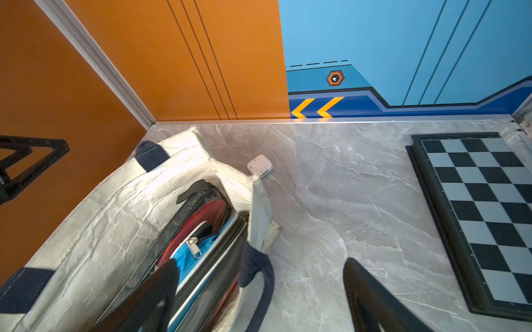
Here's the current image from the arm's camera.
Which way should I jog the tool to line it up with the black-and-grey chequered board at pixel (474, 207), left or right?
right
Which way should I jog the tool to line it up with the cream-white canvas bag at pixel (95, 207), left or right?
left
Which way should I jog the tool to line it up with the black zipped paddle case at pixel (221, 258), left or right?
left
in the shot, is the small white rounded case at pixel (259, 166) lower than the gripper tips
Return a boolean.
false
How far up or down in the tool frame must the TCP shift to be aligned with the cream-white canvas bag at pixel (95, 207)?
3.0 inches down
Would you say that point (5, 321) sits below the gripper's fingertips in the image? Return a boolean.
true
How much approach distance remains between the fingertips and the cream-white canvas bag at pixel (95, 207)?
around 5.3 inches
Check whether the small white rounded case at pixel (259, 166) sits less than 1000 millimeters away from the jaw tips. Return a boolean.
true
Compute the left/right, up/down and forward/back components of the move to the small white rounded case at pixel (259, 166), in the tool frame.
0.3 inches left, then 6.1 inches down, then 15.8 inches forward
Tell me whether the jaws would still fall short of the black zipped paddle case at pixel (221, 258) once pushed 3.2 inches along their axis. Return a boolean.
true
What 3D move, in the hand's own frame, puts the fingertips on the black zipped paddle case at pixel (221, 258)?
2.1 inches left, then 5.1 inches down, then 4.2 inches forward
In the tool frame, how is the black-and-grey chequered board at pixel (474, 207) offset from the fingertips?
14.9 inches right, then 5.0 inches down, then 8.0 inches forward
